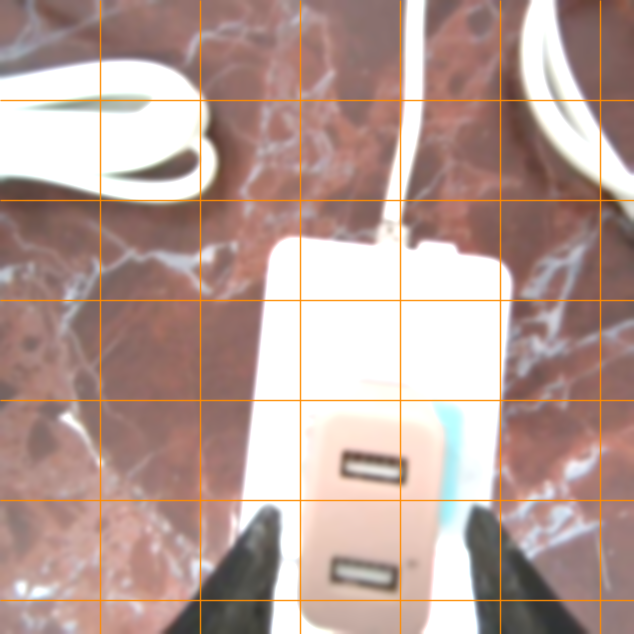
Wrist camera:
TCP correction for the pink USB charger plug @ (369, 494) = Right: 1 millimeter, up: 30 millimeters
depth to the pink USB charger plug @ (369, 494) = 67 millimeters
